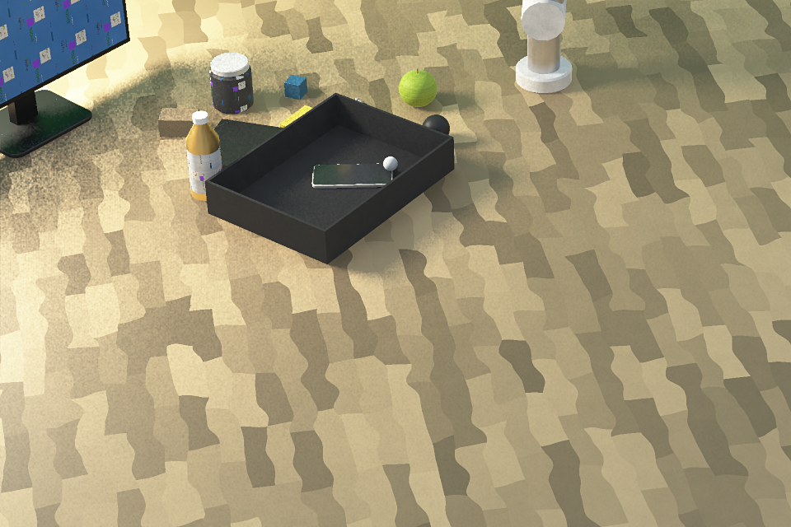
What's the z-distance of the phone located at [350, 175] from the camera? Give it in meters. 4.45 m.
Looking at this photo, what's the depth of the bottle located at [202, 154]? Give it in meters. 4.35 m.
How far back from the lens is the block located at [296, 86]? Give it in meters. 4.70 m.
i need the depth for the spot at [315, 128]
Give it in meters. 4.56 m.
